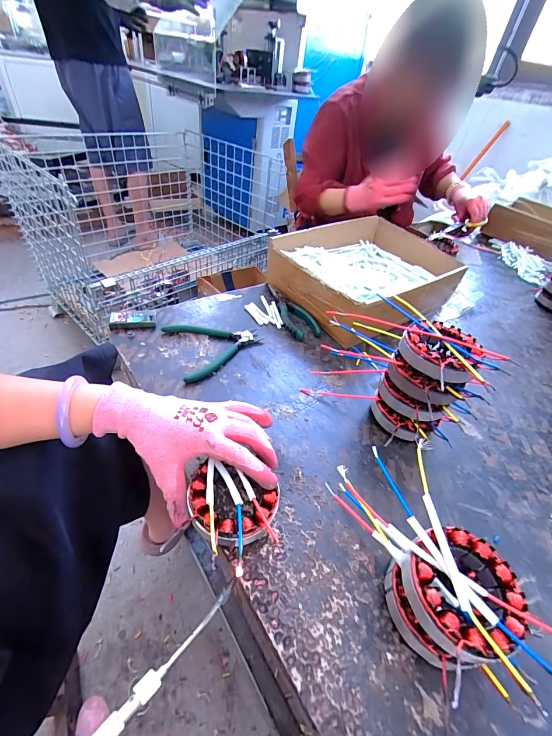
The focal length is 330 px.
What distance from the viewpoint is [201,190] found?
1.59 metres

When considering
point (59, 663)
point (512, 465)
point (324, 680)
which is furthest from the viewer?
point (512, 465)

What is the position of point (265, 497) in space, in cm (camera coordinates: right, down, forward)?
(-1.0, 12.6, 32.0)

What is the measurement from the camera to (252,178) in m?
1.32

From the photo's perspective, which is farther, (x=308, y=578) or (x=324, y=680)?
(x=308, y=578)

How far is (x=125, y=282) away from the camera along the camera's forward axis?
1.01 m

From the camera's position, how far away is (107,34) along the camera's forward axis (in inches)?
56.76

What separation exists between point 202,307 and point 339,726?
1.700 ft

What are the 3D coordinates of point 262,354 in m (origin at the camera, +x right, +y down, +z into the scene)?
(-0.020, -0.021, 0.508)

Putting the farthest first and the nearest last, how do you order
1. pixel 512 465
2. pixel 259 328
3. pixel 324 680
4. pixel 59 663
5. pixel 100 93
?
pixel 100 93
pixel 259 328
pixel 512 465
pixel 59 663
pixel 324 680

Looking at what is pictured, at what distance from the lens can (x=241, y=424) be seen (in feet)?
1.10

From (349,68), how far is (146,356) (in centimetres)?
204.3

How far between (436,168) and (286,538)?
1167mm

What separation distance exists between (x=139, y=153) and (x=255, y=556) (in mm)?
1600

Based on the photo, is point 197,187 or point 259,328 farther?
point 197,187

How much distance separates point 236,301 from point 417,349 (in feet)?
1.12

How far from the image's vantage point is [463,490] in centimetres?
38.8

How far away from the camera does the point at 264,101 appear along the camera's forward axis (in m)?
1.52

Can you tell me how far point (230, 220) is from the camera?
151.3 cm

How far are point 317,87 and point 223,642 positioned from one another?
83.07 inches

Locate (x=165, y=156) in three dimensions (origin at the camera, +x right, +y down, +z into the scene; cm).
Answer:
(-49.2, -94.4, 146.8)

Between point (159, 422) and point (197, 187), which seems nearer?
point (159, 422)

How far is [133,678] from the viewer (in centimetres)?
62.8
